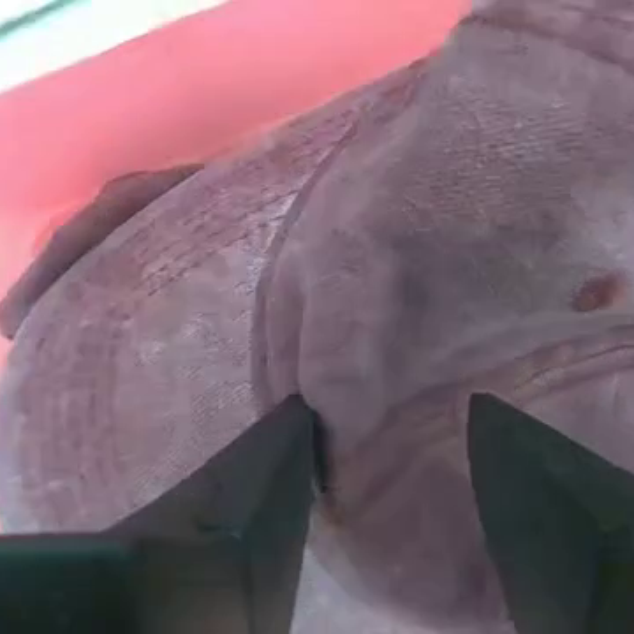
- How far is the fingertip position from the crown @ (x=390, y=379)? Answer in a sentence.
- The crown @ (x=390, y=379) lies roughly 1.5 centimetres from the fingertips.
